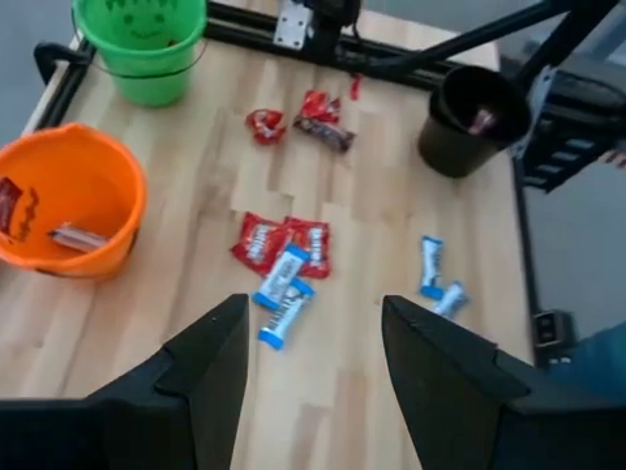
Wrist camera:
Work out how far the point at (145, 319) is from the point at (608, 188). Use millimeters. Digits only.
2151

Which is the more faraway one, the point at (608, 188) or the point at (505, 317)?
point at (608, 188)

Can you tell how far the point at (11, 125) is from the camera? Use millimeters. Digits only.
1468

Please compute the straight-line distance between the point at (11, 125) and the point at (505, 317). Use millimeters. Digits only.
1710

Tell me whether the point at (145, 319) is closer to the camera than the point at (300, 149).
yes

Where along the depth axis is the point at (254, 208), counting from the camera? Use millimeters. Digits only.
606

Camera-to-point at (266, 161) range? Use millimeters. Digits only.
646

